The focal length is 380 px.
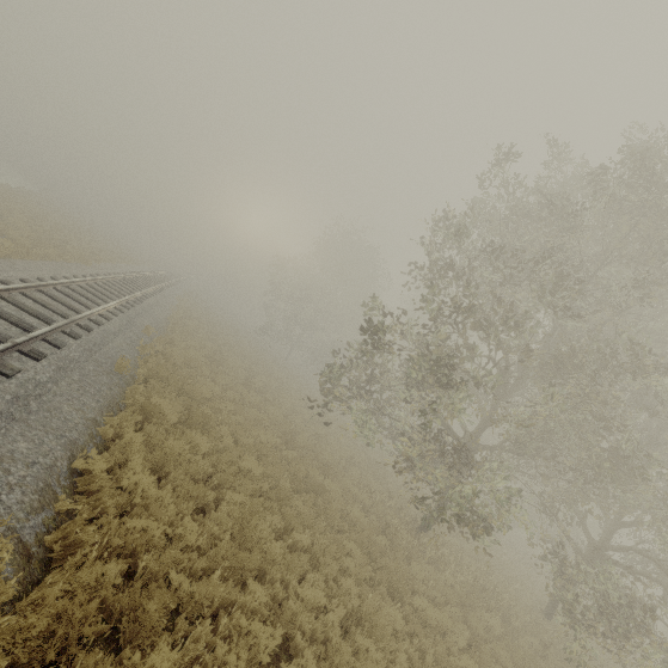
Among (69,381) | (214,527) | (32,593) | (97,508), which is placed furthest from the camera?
(69,381)

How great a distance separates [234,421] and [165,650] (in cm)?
1002

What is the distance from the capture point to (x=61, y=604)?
3.83 m

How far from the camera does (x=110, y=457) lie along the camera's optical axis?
23.5ft

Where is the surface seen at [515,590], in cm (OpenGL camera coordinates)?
(800, -1133, -1697)

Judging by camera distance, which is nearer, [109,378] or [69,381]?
[69,381]

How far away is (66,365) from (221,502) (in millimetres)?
4634

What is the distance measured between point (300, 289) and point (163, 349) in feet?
103

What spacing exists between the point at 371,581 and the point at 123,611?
666 centimetres

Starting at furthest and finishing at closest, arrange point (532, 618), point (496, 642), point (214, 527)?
point (532, 618) → point (496, 642) → point (214, 527)

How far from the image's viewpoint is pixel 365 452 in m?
22.9

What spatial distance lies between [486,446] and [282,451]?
27.0 feet

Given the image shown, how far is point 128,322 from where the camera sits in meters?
15.4

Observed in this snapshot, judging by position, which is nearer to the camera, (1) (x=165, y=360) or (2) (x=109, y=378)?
(2) (x=109, y=378)

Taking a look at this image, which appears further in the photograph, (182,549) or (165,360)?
(165,360)

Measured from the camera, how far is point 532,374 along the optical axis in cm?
1284

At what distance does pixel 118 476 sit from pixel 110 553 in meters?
1.88

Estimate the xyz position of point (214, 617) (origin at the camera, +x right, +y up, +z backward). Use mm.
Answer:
(-1787, -4230, -5759)

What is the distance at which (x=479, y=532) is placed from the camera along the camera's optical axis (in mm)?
10736

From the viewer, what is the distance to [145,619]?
176 inches

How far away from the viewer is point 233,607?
19.4 ft
